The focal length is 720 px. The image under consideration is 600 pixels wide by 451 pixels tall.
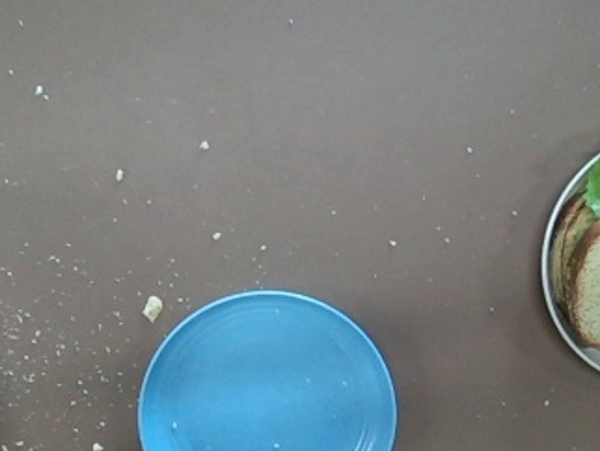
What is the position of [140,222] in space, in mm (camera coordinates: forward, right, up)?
(556, -123, 2)

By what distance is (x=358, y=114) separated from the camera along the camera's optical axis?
564mm

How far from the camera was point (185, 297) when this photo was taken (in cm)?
55.9

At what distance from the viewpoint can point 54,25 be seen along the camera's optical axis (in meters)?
0.548

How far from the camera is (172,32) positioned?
55.3cm

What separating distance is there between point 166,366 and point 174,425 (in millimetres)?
51

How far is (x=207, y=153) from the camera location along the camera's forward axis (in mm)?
557

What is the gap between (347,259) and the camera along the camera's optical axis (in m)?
0.567

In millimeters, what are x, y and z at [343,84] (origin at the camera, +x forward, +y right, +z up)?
(563, 33, 106)

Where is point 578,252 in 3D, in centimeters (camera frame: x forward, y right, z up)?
(53.6, 20.4, -2.1)

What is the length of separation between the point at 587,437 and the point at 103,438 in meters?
0.394

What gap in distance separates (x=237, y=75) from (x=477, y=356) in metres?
0.290

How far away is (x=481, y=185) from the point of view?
0.572 meters

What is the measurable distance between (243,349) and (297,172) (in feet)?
0.469

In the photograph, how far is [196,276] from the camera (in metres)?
0.560

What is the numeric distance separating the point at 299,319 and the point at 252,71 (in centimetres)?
19.1

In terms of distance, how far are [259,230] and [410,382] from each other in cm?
17.1

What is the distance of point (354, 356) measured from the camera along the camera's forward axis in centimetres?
55.5
